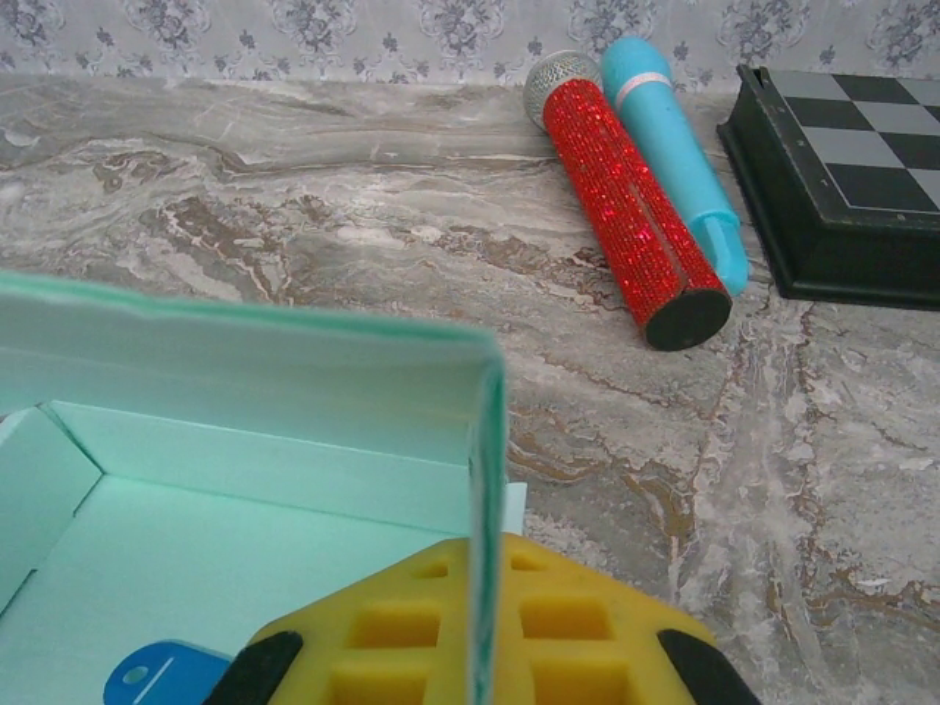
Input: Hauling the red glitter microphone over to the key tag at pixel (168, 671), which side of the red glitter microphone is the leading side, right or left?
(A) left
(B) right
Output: A
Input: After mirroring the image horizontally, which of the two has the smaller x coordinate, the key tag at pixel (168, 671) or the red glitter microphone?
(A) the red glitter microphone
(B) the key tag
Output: A
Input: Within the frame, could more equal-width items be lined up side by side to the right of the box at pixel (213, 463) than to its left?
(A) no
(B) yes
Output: B
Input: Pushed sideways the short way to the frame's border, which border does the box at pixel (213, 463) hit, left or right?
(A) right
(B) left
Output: B
